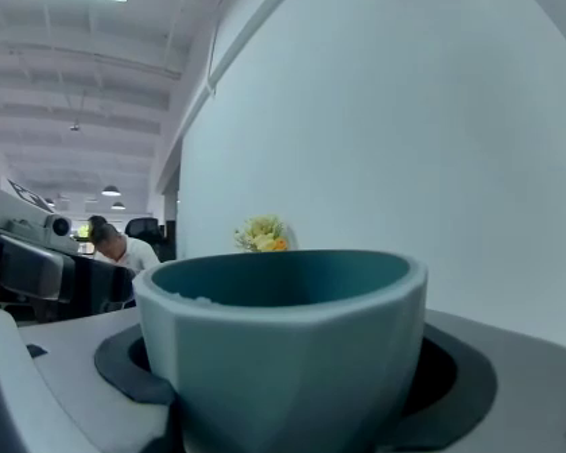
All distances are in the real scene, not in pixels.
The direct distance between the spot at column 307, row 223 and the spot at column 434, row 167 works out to 13.5 inches.
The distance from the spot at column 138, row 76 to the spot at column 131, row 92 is 19.5 inches.
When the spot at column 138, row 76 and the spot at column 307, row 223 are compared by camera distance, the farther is the spot at column 138, row 76.
